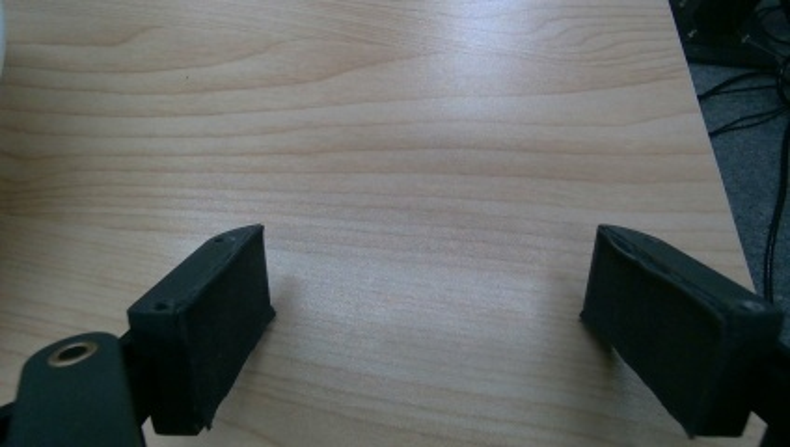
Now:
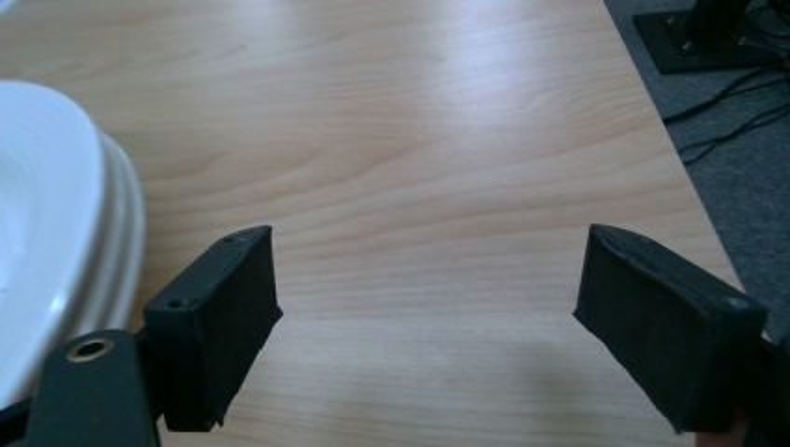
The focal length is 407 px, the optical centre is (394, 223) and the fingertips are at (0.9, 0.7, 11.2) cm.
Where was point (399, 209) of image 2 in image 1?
[363, 128]
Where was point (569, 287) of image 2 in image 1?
[553, 250]
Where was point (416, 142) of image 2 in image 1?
[398, 52]
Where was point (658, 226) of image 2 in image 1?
[668, 195]
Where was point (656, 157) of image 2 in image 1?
[678, 115]
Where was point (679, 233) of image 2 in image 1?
[690, 207]
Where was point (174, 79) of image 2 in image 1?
out of view
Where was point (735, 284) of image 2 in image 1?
[746, 278]
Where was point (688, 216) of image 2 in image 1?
[703, 189]
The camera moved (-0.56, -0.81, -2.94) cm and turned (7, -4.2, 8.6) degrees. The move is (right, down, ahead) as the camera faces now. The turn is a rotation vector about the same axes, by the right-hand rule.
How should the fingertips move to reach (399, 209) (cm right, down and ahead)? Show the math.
Match in image 1: (363, 128)
Lens distortion: small
Corrected for the turn = (363, 128) rotated by (-7, 4.2, -8.6) degrees = (383, 183)
Parallax in y = 183 - 209 = -26 px
Pixels from centre = 183 - 223 = -40 px
Depth = (focal length * move down - pixels from centre * move ahead) / parallax = (407 * (-0.81) - (-40) * (-2.94)) / (-26) = (-329.67 - 117.6) / (-26) = -447.27 / (-26) = 17.2 cm
Right of the camera = (x - centre x) * depth / focal length = (399 - 394) * 17.2 / 407 = 0.2 cm
Down from the camera = (y - centre y) * depth / focal length = (209 - 223) * 17.2 / 407 = -0.6 cm
From the fingertips = (right, down, depth) - fingertips = (0.2, -0.6, 17.2) - (0.9, 0.7, 11.2) = (-0.7, -1.3, 6.0) cm
Between the fingers? no
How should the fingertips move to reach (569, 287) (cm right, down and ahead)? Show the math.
Match in image 1: (553, 250)
Lens distortion: small
Corrected for the turn = (553, 250) rotated by (-7, 4.2, -8.6) degrees = (597, 274)
Parallax in x = 597 - 569 = 28 px
Pixels from centre = 597 - 394 = 203 px
Depth = (focal length * move right - pixels from centre * move ahead) / parallax = (407 * (-0.56) - 203 * (-2.94)) / 28 = (-227.92 - (-596.82)) / 28 = 368.9 / 28 = 13.2 cm
Right of the camera = (x - centre x) * depth / focal length = (569 - 394) * 13.2 / 407 = 5.7 cm
Down from the camera = (y - centre y) * depth / focal length = (287 - 223) * 13.2 / 407 = 2.1 cm
From the fingertips = (right, down, depth) - fingertips = (5.7, 2.1, 13.2) - (0.9, 0.7, 11.2) = (4.8, 1.4, 2.0) cm
Between the fingers? no
